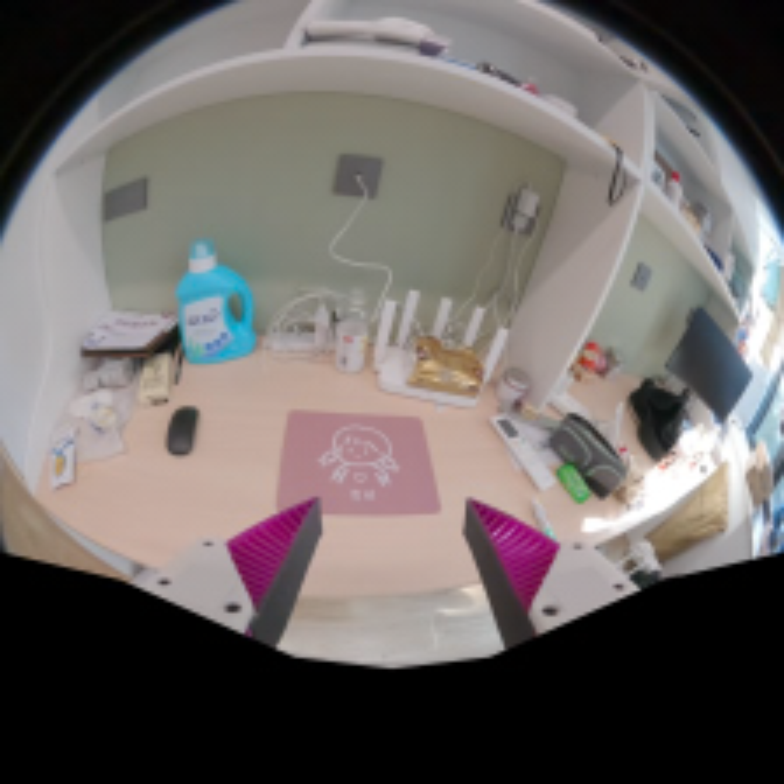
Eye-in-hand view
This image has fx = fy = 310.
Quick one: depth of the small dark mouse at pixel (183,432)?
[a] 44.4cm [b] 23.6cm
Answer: a
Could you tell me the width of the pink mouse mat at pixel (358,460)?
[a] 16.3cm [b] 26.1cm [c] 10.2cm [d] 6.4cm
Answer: b
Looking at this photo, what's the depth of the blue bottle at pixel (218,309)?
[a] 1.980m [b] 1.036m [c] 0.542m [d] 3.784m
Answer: c
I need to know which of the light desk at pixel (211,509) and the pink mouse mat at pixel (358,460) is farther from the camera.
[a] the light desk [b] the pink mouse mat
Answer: b
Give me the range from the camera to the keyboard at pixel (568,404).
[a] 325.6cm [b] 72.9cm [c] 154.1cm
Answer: b
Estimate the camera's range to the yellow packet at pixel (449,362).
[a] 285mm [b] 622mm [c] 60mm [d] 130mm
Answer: b
